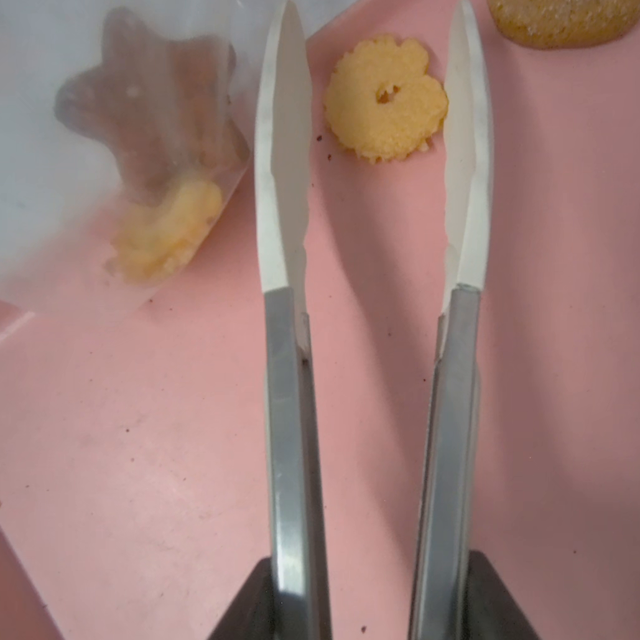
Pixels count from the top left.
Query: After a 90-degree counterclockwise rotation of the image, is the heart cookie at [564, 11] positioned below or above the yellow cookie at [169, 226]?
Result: above
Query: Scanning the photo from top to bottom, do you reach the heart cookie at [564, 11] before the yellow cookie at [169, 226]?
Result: yes
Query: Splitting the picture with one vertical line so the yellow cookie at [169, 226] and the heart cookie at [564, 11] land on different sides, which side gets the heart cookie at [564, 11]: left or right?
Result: right
